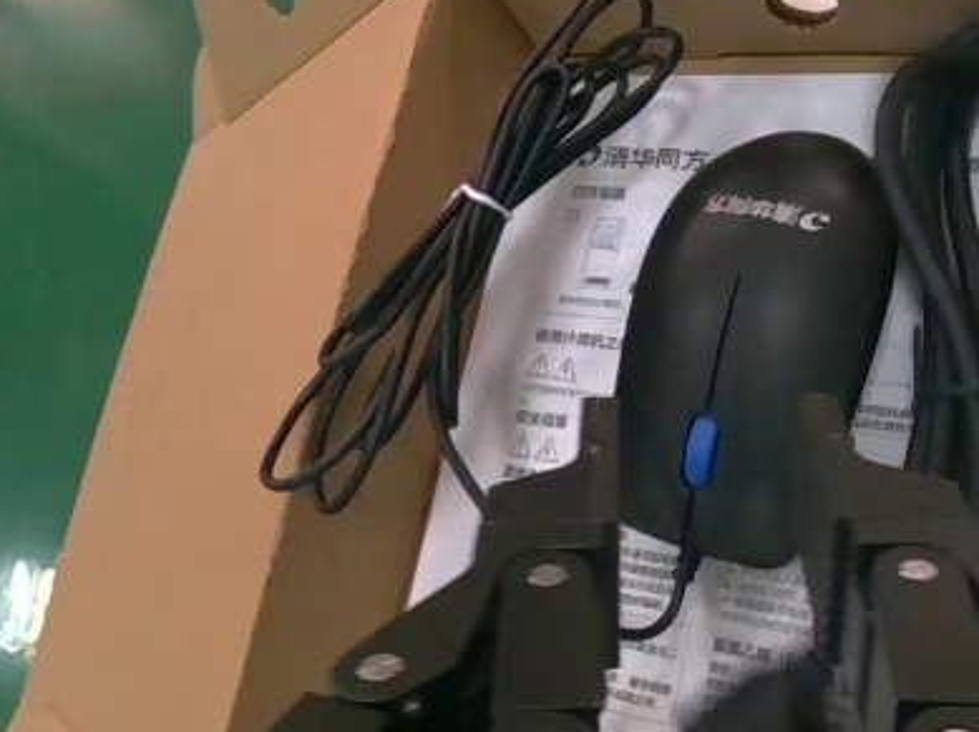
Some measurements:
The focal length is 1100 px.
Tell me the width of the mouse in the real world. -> 2.4 inches
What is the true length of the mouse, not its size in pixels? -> 4.3 inches
